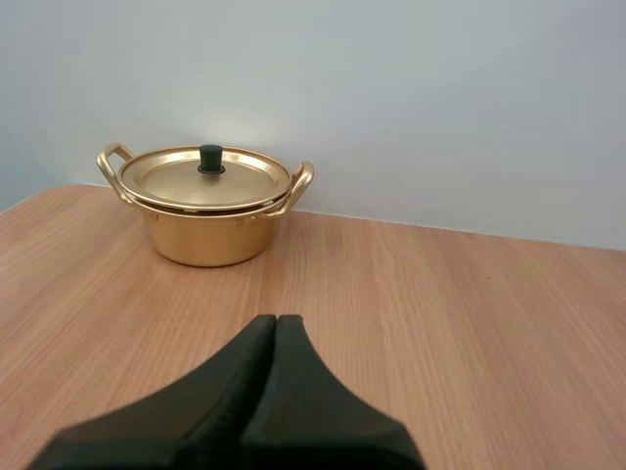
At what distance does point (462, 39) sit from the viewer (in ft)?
1.292

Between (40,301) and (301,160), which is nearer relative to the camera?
(40,301)

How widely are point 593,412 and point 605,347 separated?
0.295 feet

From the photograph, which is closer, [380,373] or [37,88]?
[380,373]

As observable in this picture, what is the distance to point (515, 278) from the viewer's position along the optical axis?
42.2 cm

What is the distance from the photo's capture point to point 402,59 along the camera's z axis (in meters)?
0.407

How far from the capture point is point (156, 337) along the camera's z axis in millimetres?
292

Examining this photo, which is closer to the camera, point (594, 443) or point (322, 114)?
point (594, 443)

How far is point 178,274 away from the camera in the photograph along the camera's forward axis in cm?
36.0

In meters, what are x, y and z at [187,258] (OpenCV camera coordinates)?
(-0.126, 0.023, 0.361)

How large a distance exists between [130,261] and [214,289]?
0.305ft

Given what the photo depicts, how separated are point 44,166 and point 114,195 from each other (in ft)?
0.348

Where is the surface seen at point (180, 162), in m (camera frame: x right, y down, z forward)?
(-0.153, -0.079, 0.416)

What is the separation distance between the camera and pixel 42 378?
0.250m

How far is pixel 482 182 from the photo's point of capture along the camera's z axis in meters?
0.474

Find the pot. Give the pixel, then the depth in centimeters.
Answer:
[207,235], 34.5 centimeters

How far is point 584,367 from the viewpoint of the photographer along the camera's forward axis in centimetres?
31.4

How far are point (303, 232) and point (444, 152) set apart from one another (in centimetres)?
19.5
